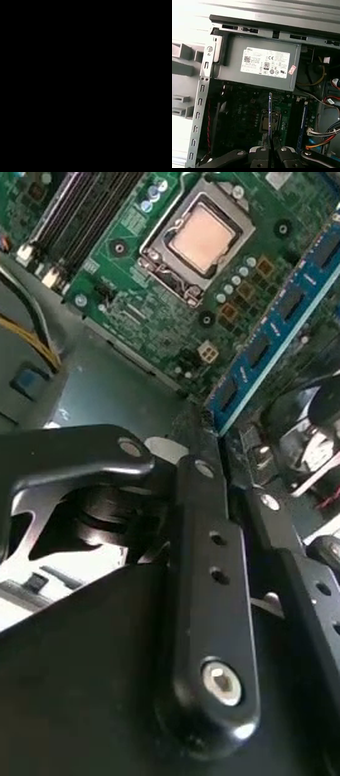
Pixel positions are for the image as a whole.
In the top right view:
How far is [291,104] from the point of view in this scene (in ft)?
1.190

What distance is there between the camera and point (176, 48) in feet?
1.333

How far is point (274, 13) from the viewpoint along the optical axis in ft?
1.280

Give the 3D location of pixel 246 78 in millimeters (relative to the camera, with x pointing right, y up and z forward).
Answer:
(-15, 10, 234)

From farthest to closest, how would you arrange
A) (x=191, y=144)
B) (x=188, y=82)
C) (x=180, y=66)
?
(x=188, y=82), (x=180, y=66), (x=191, y=144)

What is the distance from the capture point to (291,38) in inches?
8.81

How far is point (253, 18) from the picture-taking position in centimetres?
39.5

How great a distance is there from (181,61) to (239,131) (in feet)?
0.850

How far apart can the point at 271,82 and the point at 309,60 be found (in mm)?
195

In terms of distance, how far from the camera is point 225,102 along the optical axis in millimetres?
291

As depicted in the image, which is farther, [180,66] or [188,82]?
[188,82]

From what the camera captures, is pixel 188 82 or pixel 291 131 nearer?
pixel 291 131

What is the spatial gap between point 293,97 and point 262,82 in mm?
160

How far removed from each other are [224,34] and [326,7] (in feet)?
1.039

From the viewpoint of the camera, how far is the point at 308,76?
14.60 inches

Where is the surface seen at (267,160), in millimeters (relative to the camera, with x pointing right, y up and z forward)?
(8, -53, 95)

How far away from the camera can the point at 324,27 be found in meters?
0.376
